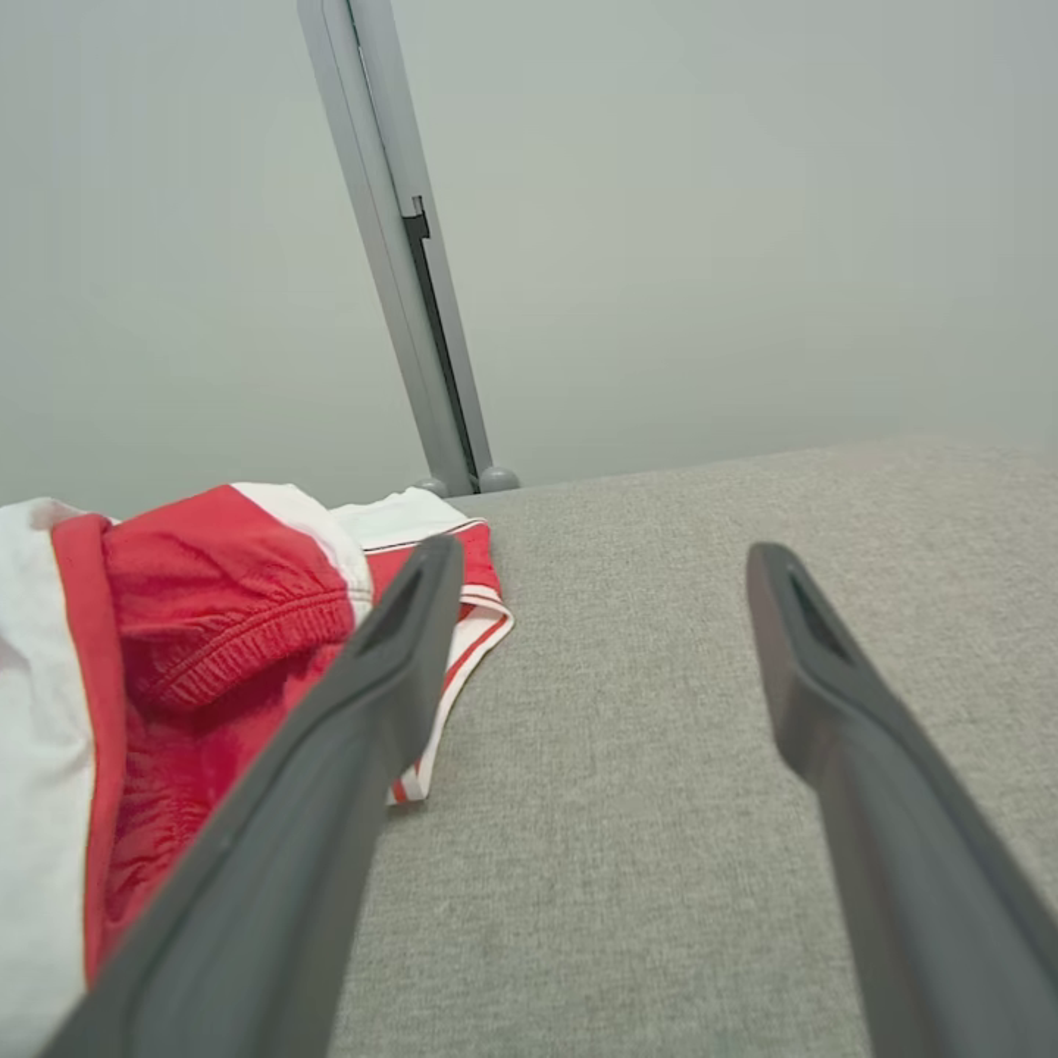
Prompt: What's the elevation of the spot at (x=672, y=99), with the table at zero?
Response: 177 mm

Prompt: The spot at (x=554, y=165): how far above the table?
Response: 140 mm

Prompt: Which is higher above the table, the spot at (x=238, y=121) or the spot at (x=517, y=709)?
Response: The spot at (x=238, y=121)

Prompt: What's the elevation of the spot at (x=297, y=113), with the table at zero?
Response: 198 mm

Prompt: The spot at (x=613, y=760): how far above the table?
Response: 0 mm

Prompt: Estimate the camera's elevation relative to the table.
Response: 183 mm

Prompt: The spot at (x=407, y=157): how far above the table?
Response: 157 mm

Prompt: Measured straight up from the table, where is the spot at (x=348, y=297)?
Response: 55 mm

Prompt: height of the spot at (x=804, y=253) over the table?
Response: 51 mm

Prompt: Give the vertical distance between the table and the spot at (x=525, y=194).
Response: 120 mm

